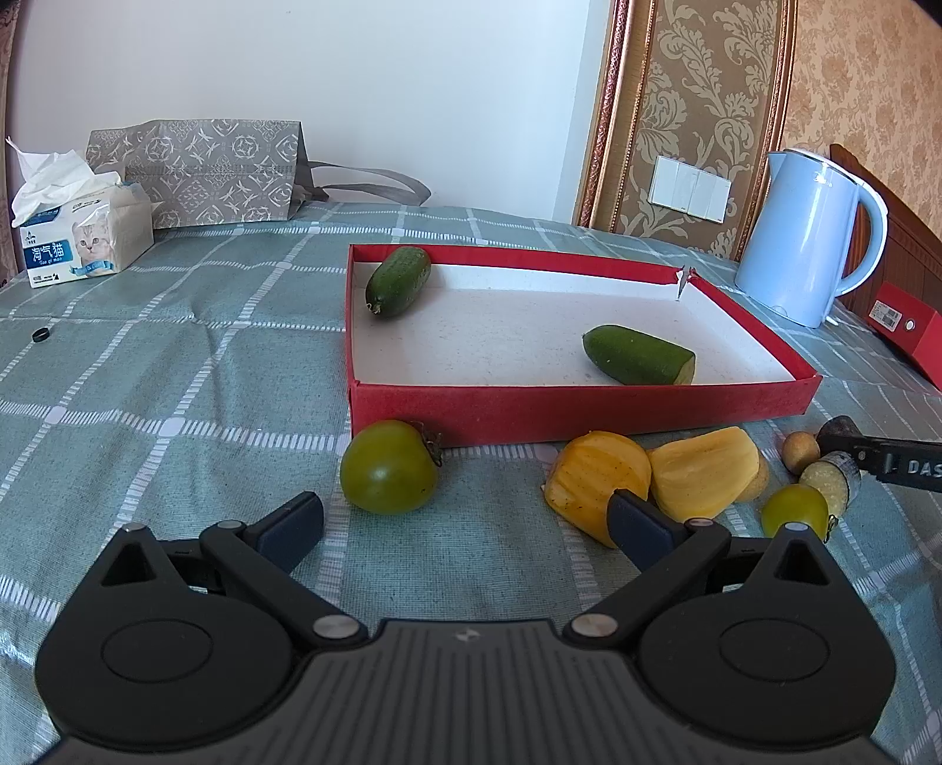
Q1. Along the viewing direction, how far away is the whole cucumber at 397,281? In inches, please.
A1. 10.7

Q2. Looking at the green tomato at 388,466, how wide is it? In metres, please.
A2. 0.035

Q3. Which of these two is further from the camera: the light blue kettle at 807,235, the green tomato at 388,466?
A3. light blue kettle

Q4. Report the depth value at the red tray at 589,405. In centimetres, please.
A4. 18.9

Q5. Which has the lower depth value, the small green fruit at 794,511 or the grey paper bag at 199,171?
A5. small green fruit

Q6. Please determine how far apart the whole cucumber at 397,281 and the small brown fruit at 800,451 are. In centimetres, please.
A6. 27.2

